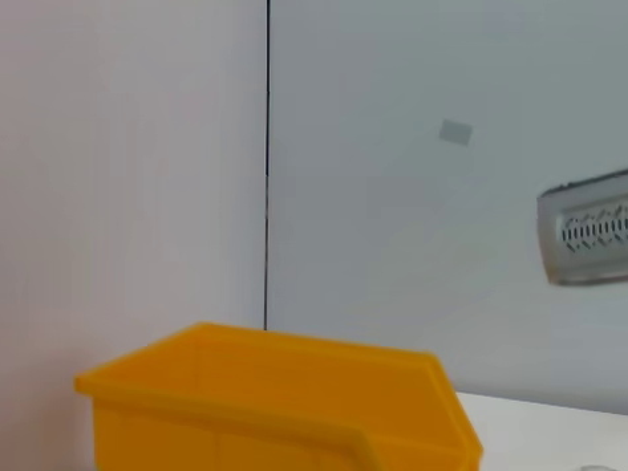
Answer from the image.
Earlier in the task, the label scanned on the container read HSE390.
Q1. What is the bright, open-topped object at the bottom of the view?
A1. A yellow-orange plastic bin

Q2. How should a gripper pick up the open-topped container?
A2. Grip its rim and keep it level

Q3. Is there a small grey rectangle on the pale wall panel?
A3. Yes, a small grey rectangle is on the pale panel.

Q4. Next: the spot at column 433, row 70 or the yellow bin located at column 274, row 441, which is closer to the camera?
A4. the yellow bin located at column 274, row 441

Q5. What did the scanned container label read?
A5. HSE390

